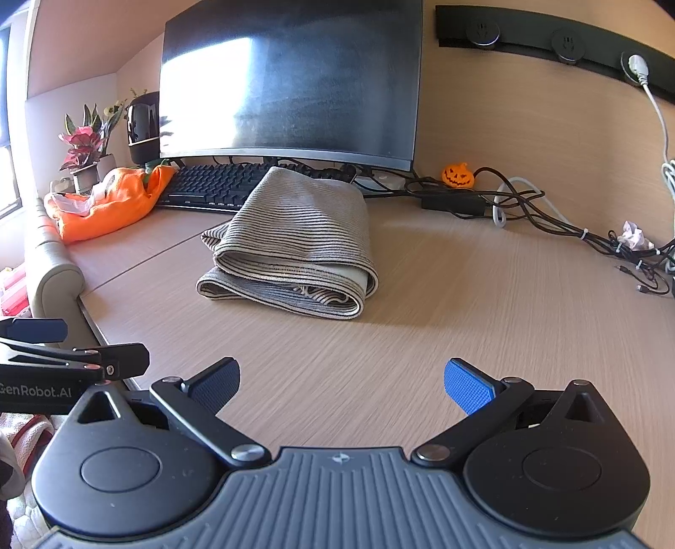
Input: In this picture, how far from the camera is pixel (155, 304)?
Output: 301 mm
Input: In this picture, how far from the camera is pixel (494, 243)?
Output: 405 mm
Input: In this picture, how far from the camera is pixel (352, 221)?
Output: 319 mm
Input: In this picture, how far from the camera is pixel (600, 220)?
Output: 399 mm
